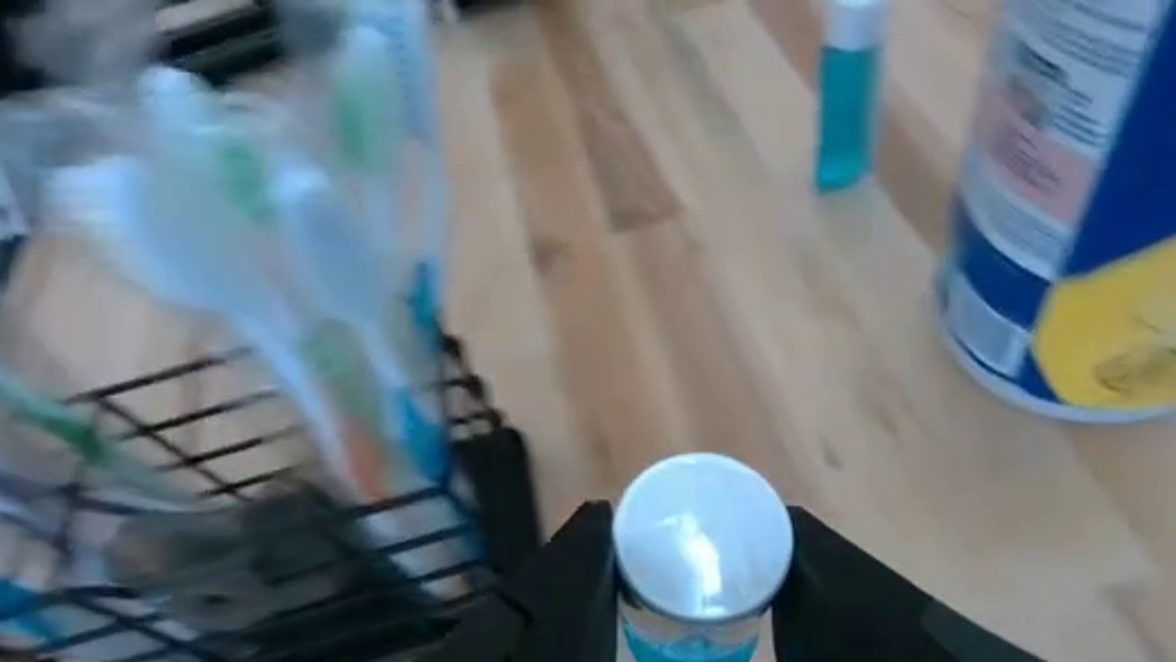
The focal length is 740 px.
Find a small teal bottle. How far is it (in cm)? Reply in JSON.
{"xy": [852, 59], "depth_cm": 31.0}
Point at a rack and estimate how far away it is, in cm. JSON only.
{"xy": [380, 620], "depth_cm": 24.8}
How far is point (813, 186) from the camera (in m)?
0.367
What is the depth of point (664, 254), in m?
0.360
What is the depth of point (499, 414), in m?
0.318
